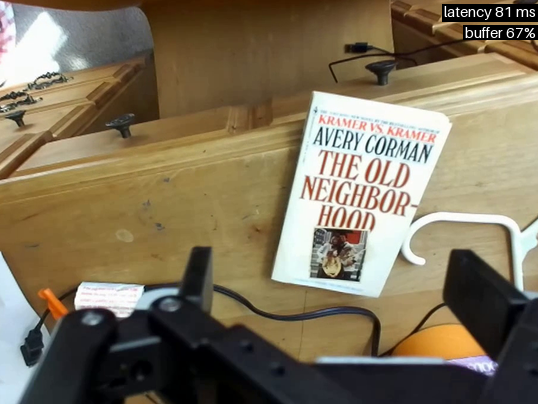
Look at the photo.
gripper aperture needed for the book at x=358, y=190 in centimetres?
10.6 cm
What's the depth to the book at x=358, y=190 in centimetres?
36.0 cm
